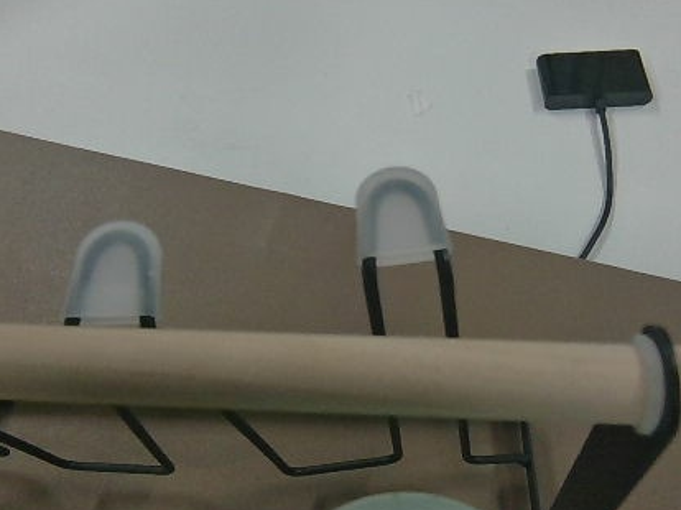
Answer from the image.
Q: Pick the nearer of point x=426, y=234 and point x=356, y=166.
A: point x=426, y=234
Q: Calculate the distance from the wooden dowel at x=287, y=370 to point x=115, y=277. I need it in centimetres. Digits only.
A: 5.7
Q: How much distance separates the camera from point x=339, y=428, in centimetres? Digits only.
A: 31.0
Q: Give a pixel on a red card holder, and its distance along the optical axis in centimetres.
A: Can't see any red card holder
